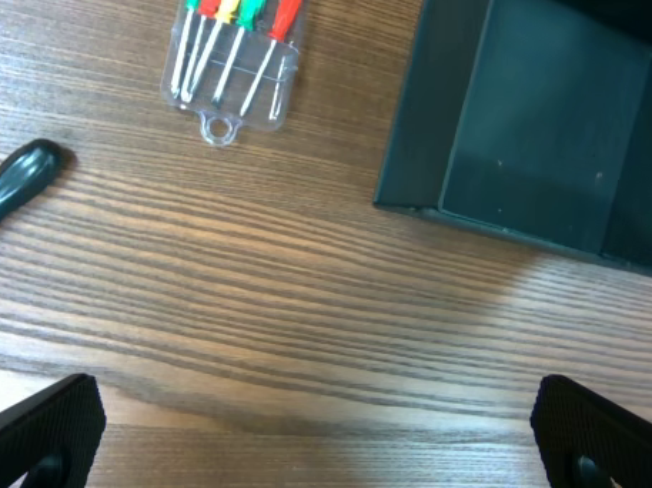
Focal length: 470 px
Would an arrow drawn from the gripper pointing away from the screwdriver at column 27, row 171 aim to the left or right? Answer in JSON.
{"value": "right"}
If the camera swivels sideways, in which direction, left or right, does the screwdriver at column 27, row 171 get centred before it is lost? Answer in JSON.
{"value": "left"}
